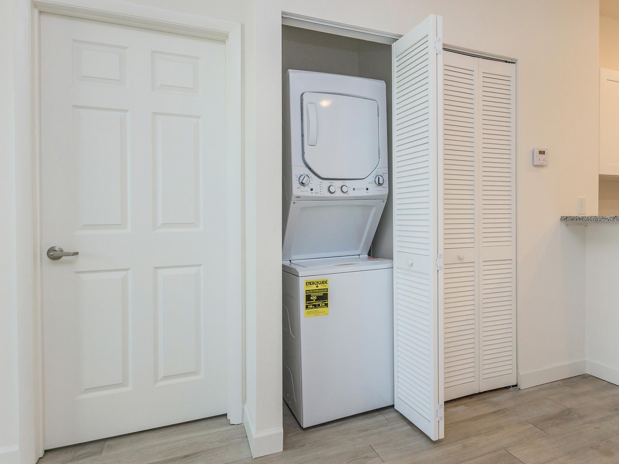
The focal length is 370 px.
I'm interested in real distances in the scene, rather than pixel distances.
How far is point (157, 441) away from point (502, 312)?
2.07 metres

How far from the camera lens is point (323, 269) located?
1998mm

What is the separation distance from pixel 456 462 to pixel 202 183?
71.8 inches

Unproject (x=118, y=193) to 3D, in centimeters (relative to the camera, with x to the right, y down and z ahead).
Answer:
(-95, -19, 189)

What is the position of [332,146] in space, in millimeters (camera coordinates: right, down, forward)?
(131, -475, 2064)

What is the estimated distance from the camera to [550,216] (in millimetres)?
2421

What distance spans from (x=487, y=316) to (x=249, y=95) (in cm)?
187

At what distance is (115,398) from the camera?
6.24 ft

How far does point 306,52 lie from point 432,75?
127 cm

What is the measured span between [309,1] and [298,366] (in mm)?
1829

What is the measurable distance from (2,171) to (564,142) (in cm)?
315

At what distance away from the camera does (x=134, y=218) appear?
6.27 feet

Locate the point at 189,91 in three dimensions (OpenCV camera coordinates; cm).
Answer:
(-63, -74, 198)

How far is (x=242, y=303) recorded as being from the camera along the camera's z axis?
6.66 feet

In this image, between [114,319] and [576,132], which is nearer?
[114,319]

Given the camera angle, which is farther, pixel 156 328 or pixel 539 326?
pixel 539 326

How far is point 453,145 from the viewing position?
7.05 ft

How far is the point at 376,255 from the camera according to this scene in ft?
8.31

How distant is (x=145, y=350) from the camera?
6.39 ft

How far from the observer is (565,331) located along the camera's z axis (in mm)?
2491
